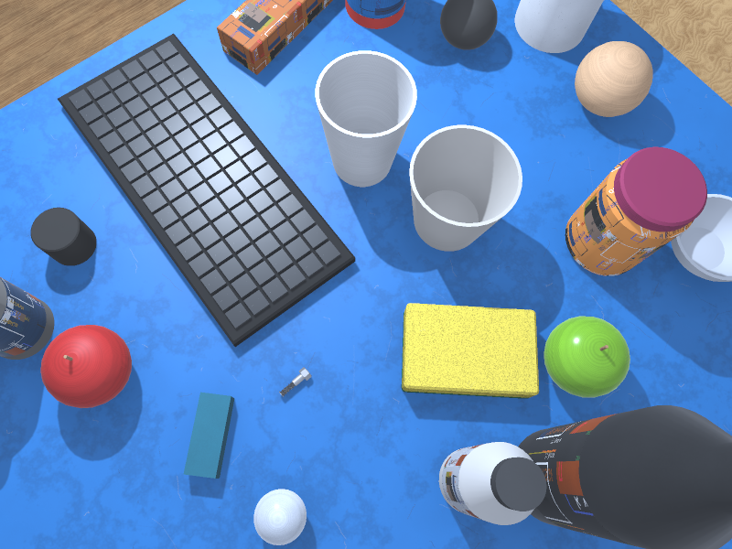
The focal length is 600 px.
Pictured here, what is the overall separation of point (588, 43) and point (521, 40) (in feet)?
0.237

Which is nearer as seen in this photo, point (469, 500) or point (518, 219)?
point (469, 500)

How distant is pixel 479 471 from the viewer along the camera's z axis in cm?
37.7

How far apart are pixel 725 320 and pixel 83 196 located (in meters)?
0.598

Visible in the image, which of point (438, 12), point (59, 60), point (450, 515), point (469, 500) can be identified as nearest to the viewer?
point (469, 500)

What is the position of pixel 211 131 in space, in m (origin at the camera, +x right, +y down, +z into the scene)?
(-0.145, -0.135, 0.561)

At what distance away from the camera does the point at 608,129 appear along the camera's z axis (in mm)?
598

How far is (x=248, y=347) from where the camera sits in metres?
0.516

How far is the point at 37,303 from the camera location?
1.627 ft

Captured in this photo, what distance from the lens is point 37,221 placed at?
1.652 feet

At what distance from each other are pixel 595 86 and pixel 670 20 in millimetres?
342

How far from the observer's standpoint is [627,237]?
0.467m

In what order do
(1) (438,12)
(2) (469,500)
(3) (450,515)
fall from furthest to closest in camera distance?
(1) (438,12)
(3) (450,515)
(2) (469,500)

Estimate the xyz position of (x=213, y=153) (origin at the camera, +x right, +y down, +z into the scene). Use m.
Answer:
(-0.142, -0.113, 0.557)

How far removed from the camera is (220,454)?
47.5 cm

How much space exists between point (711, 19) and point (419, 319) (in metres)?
0.578

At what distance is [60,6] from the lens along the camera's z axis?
4.720 feet

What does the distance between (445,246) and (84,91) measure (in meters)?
0.373

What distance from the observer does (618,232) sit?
470 millimetres

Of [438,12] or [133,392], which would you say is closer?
[133,392]

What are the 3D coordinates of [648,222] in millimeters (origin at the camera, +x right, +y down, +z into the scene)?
(209, -38, 442)

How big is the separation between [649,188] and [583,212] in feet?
0.235
